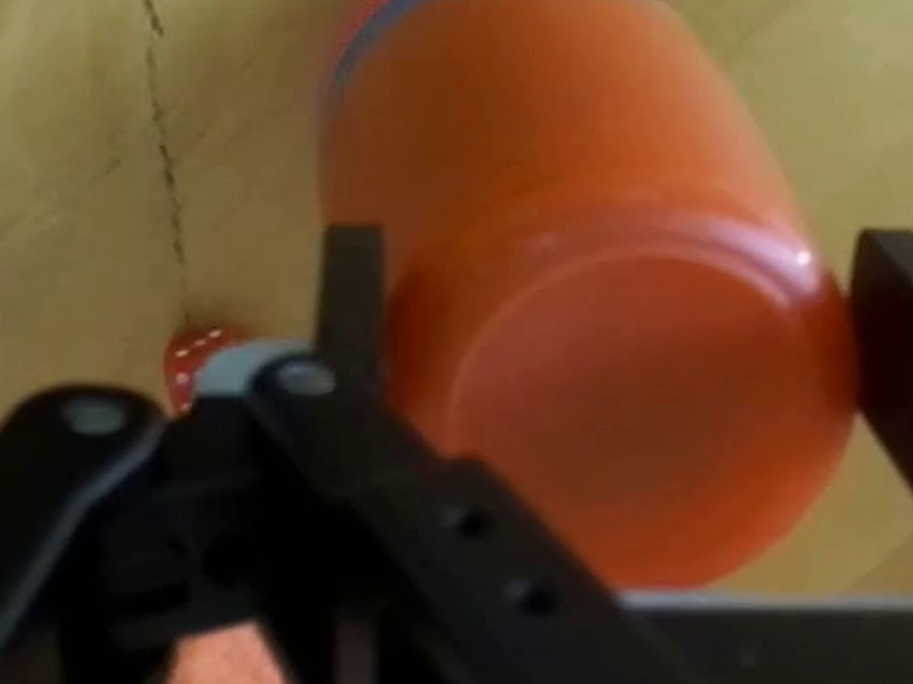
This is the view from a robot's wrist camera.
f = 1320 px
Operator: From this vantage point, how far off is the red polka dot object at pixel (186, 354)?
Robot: 29.5 centimetres
